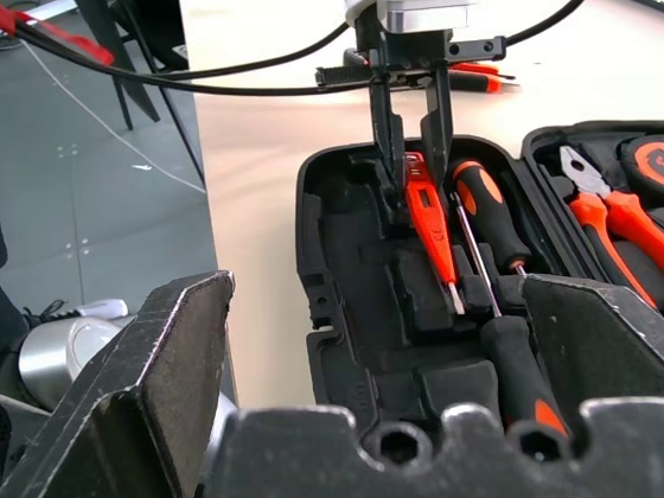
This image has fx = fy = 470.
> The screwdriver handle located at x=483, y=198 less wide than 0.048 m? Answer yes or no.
yes
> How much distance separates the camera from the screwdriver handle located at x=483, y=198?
Roughly 28.3 cm.
